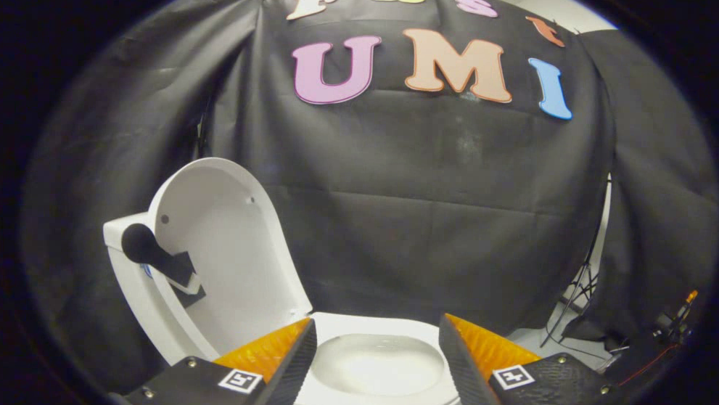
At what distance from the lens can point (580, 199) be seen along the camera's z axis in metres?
0.589

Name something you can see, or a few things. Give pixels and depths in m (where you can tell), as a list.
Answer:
- black knob handle (153, 252)
- white seat (418, 404): 0.231 m
- toilet lid (230, 266)
- tank (120, 241)
- bowl (378, 364)

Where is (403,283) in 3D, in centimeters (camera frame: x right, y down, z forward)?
(14.4, 30.3, 72.9)

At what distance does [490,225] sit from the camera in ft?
2.175

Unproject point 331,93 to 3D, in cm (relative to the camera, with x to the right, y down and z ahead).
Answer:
(-9.7, -41.3, 70.9)

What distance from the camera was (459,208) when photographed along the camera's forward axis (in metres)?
0.682

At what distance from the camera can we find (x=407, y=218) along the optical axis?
0.712 meters

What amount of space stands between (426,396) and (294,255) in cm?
66.7

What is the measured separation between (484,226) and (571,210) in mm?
373

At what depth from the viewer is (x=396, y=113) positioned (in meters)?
0.687

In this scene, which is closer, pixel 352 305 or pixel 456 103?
pixel 456 103

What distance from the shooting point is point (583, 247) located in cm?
63.5

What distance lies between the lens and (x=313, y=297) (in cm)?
80.7

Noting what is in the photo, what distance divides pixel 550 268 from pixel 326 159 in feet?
3.004

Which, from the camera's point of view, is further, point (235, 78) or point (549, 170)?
point (235, 78)

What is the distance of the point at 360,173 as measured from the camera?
72.7cm

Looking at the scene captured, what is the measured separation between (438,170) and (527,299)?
0.657m
